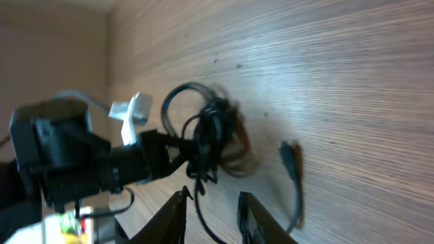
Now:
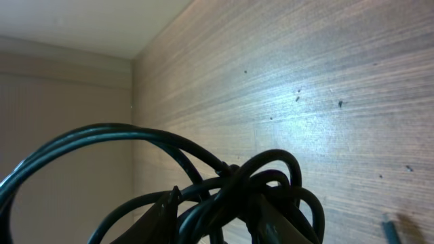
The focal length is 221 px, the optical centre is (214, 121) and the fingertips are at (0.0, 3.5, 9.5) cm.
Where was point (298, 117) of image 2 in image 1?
[214, 76]
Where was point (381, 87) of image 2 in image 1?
[260, 55]
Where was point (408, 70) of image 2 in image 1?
[273, 43]
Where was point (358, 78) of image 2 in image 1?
[249, 47]
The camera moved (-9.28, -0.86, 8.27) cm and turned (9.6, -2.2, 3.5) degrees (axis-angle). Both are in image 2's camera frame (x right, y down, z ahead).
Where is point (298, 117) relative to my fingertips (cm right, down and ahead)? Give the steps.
Match in image 1: (214, 76)
Lens distortion: small
Corrected for the turn = (214, 76) rotated by (-9.6, 2.2, -3.5) degrees = (221, 113)
Disparity in x = 221 − 298 = -77 px
Pixels from centre = 221 − 214 = 7 px
Depth = (focal length × move right − pixels from centre × move ahead) / disparity = (221 × (-9.28) − 7 × 8.27) / (-77) = (-2050.88 − 57.89) / (-77) = -2108.77 / (-77) = 27.4 cm
Right of the camera = (x − centre x) × depth / focal length = (298 − 214) × 27.4 / 221 = 10.4 cm
Down from the camera = (y − centre y) × depth / focal length = (117 − 121) × 27.4 / 221 = -0.5 cm
From the fingertips = (right, down, depth) − fingertips = (10.4, -0.5, 27.4) − (0.0, 3.5, 9.5) = (10.4, -4.0, 17.9) cm
Between the fingers? no
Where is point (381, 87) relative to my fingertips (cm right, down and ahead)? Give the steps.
Match in image 1: (260, 55)
Lens distortion: small
Corrected for the turn = (260, 55) rotated by (-9.6, 2.2, -3.5) degrees = (264, 91)
Disparity in x = 264 − 381 = -117 px
Pixels from centre = 264 − 214 = 50 px
Depth = (focal length × move right − pixels from centre × move ahead) / disparity = (221 × (-9.28) − 50 × 8.27) / (-117) = (-2050.88 − 413.5) / (-117) = -2464.38 / (-117) = 21.1 cm
Right of the camera ≈ 16.2 cm
Down from the camera ≈ -3.3 cm
From the fingertips = (right, down, depth) − fingertips = (16.2, -3.3, 21.1) − (0.0, 3.5, 9.5) = (16.2, -6.8, 11.6) cm
Between the fingers? no
